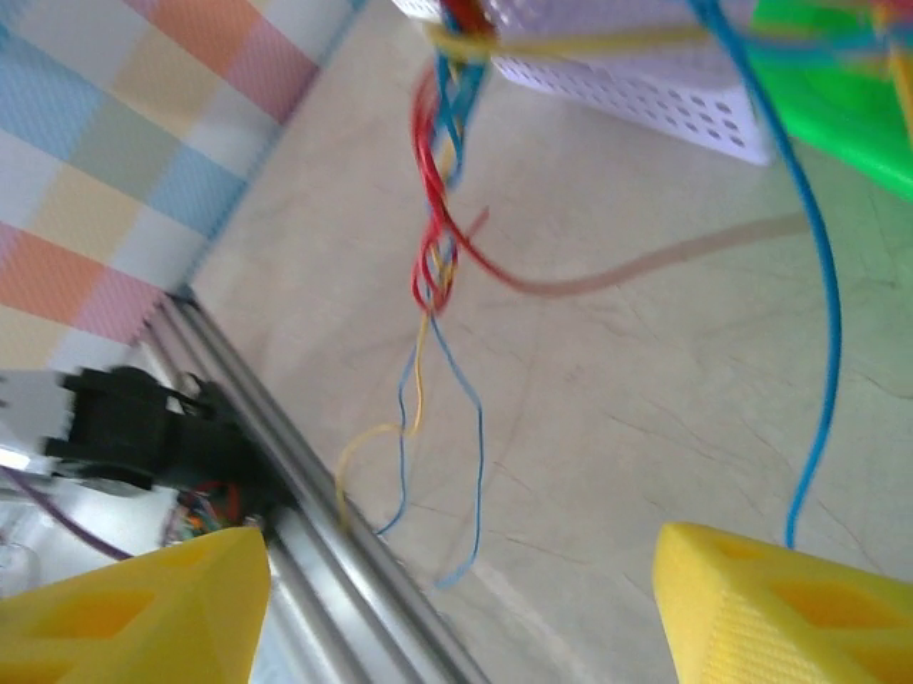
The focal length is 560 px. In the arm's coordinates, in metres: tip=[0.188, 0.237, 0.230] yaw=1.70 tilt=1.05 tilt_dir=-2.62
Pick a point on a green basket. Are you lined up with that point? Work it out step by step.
Green basket: at (845, 113)
Going straight down, the gripper lands at: (723, 598)
Offset right in the image: about 0.092 m
Offset up in the image: about 0.151 m
Image right, in the arm's axes = (cos(yaw), sin(yaw)) = (cos(1.70), sin(1.70)) = (-0.129, 0.992)
Image up, in the arm's axes = (-sin(yaw), cos(yaw)) = (-0.992, -0.129)
Move = offset right * image right + offset up * image up = 0.092 * (-0.129, 0.992) + 0.151 * (-0.992, -0.129) = (-0.162, 0.072) m
New position = tip + move = (0.188, 0.237) + (-0.162, 0.072) = (0.026, 0.309) m
Length of the move = sqrt((-0.162)^2 + 0.072^2) = 0.177 m
Lined up (within 0.02 m)? 0.177 >= 0.02, so no
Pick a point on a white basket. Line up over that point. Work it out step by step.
White basket: at (686, 93)
Going straight down, the gripper lands at: (723, 598)
Offset right in the image: about 0.045 m, ignoring height (the point only appears left of the landing spot because of the viewpoint)
Offset up in the image: about 0.235 m
Image right, in the arm's axes = (cos(yaw), sin(yaw)) = (cos(1.70), sin(1.70)) = (-0.129, 0.992)
Image up, in the arm's axes = (-sin(yaw), cos(yaw)) = (-0.992, -0.129)
Move = offset right * image right + offset up * image up = 0.045 * (-0.129, 0.992) + 0.235 * (-0.992, -0.129) = (-0.239, 0.014) m
New position = tip + move = (0.188, 0.237) + (-0.239, 0.014) = (-0.051, 0.251) m
Length of the move = sqrt((-0.239)^2 + 0.014^2) = 0.239 m
Lined up to begin with (within 0.02 m)? 0.239 >= 0.02, so no
